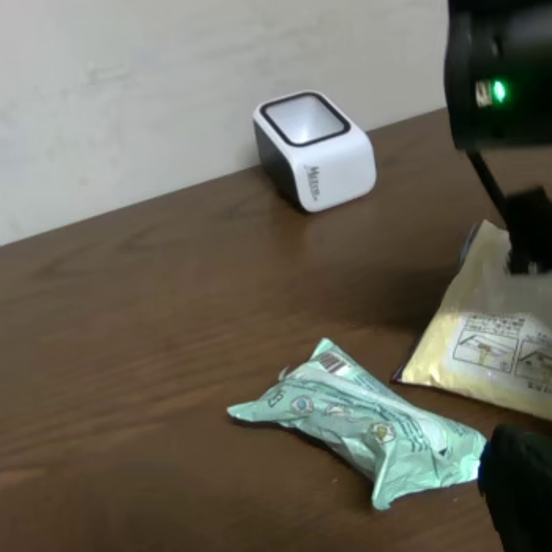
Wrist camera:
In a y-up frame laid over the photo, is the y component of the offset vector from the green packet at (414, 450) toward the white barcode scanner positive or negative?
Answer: positive
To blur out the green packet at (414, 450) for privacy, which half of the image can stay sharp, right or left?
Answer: left
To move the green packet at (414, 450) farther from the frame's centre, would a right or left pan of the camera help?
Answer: left
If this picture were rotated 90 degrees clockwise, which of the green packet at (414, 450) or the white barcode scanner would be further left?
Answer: the green packet
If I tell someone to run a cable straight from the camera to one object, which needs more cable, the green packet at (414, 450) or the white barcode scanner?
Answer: the white barcode scanner
